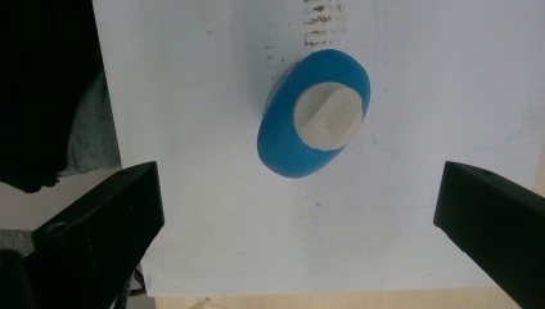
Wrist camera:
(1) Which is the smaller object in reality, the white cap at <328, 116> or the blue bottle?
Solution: The white cap.
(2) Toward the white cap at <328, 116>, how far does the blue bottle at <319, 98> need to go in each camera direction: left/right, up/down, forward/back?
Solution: Right: 4 mm, then down: 8 mm, then forward: 0 mm.
